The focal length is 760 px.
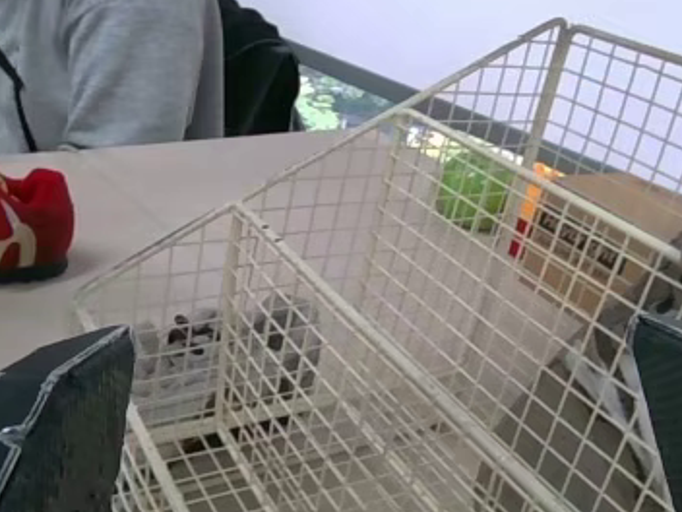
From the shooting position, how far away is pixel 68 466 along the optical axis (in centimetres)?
7.7

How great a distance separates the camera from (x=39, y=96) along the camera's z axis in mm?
828

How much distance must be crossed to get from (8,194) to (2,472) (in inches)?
17.23

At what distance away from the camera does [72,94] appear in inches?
32.50

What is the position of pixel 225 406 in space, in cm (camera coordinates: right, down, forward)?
(-5.4, 7.1, 35.7)

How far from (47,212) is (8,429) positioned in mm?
428

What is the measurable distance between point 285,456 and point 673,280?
0.738ft

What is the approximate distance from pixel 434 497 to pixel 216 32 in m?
0.627

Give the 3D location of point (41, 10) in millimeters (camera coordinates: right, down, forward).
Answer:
(-317, -260, 797)

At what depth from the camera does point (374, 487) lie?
36.3 cm

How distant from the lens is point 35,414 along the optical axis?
7.1 centimetres

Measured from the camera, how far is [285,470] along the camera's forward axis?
364mm

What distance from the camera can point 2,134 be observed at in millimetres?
831

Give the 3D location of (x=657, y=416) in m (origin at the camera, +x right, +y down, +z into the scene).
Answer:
(0.041, 0.021, 0.099)

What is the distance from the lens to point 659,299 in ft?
0.698

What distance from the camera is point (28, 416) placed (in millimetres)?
70
